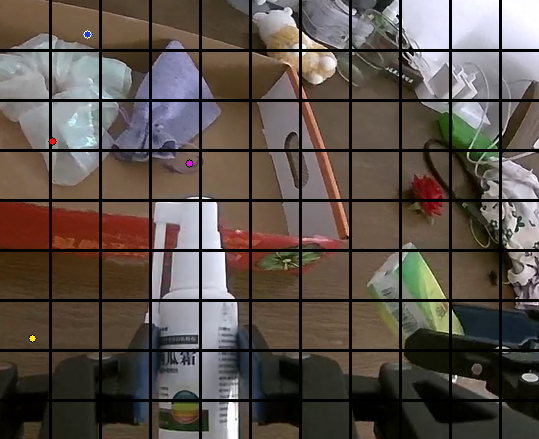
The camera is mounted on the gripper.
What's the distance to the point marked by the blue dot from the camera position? 416 millimetres.
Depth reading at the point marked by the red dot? 345 millimetres.
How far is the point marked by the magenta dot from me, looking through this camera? 452 millimetres.
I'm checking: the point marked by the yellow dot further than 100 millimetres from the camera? Yes.
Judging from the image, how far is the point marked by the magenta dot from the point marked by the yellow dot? 230 millimetres.
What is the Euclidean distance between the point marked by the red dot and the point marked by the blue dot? 143 millimetres.
